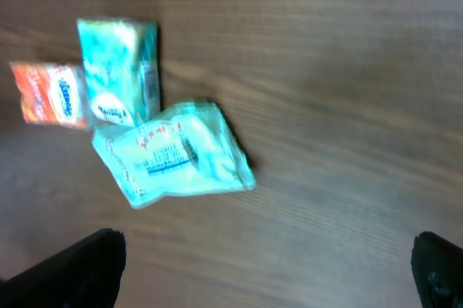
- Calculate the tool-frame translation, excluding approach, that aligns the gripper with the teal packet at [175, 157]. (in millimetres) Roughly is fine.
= left by 69, down by 43
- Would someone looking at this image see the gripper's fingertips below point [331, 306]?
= no
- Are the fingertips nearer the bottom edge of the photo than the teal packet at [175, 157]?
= yes
